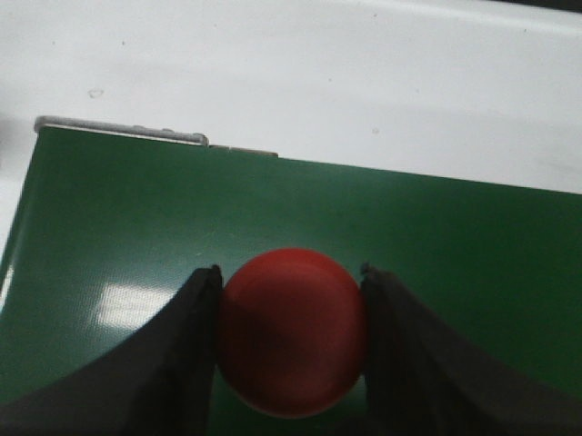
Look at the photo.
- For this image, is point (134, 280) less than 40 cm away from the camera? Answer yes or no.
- Yes
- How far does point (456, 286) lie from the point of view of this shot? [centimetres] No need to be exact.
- 20 cm
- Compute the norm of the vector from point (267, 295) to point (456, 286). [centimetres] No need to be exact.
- 11 cm
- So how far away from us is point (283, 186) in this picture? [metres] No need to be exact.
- 0.20 m
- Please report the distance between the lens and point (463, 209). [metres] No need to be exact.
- 0.21 m
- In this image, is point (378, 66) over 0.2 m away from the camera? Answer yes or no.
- Yes
